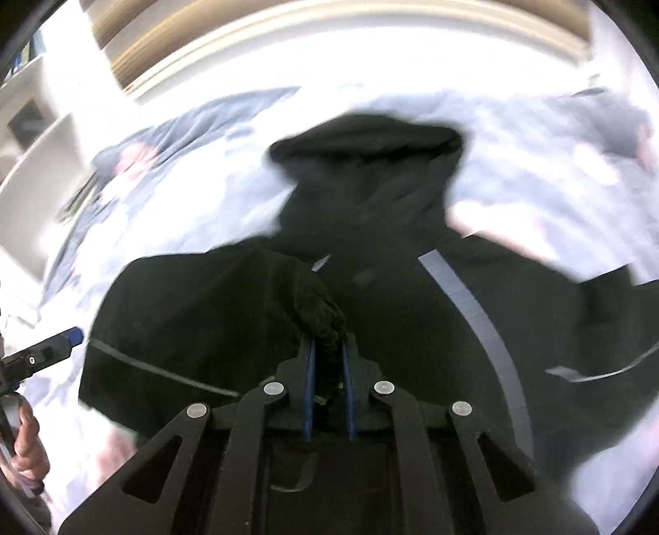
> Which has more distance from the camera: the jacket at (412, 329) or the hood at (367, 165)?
The hood.
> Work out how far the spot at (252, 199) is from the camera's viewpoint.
41.2 cm.
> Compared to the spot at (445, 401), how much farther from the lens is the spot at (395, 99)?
26.1 cm.
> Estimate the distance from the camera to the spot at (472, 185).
33.8 cm.
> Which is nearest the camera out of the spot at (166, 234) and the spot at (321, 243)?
The spot at (321, 243).
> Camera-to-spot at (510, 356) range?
20.4 cm.
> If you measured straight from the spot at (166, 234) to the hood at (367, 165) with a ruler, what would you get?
38.7 cm.
